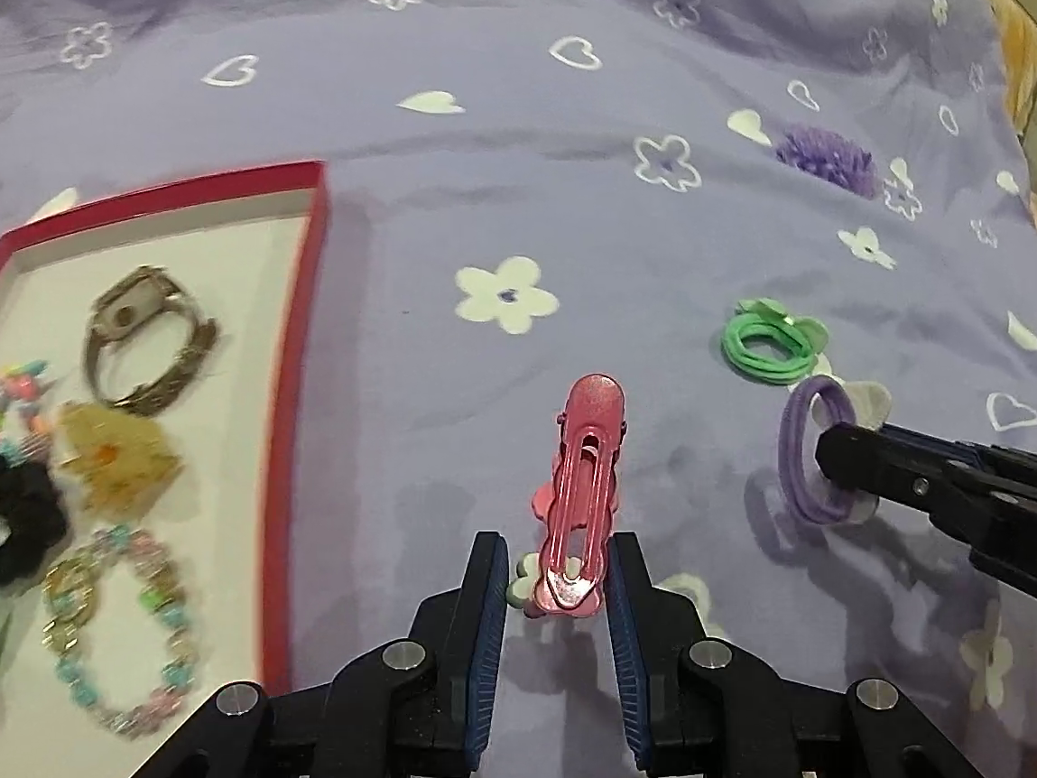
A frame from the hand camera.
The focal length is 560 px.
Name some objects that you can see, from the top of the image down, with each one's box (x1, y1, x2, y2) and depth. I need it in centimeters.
- purple flower pom-pom: [775, 126, 878, 199], 32.9 cm
- wrist watch: [83, 266, 218, 417], 18.6 cm
- green braided cord: [721, 299, 829, 384], 23.5 cm
- pink hair clip: [526, 375, 625, 616], 12.6 cm

